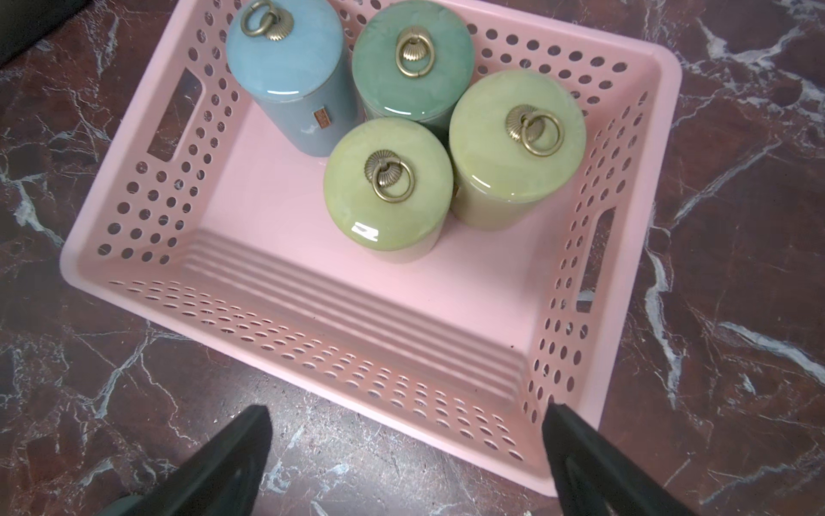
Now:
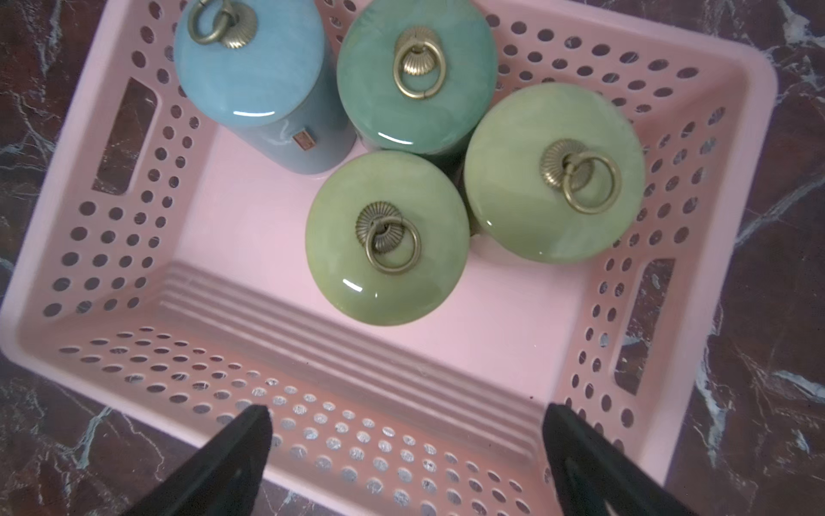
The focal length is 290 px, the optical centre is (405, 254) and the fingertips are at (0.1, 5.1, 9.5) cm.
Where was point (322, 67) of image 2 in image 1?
[339, 62]
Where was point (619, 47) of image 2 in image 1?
[567, 48]
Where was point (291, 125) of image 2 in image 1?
[312, 105]
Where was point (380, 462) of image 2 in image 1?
[373, 393]
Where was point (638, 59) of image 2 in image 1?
[582, 57]
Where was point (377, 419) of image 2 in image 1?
[373, 362]
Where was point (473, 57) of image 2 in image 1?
[456, 52]
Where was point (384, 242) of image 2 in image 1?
[386, 179]
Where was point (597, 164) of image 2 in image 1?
[546, 121]
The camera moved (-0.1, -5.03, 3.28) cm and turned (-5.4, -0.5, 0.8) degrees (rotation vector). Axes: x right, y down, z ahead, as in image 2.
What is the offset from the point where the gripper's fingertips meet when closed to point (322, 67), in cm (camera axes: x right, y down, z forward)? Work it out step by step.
Same point in image 1: (339, 62)
Lens distortion: small, but non-square pixels can throw off triangulation
Depth by eye ~ 15.1 cm
Right of the camera ~ -4.3 cm
Down from the camera ~ -9.1 cm
Offset = (right, down, depth) - fingertips = (-4.3, -9.1, 15.1) - (0.1, 5.1, 9.5) = (-4.4, -14.2, 5.6) cm
Between the fingers? no
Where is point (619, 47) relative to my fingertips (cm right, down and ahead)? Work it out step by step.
Same point in image 1: (567, 48)
Lens distortion: small, but non-square pixels can throw off triangulation
Depth by eye ~ 14.8 cm
Right of the camera ~ 11.0 cm
Down from the camera ~ -9.8 cm
Offset = (right, down, depth) - fingertips = (11.0, -9.8, 14.8) - (0.1, 5.1, 9.5) = (10.9, -14.9, 5.3) cm
Between the fingers? no
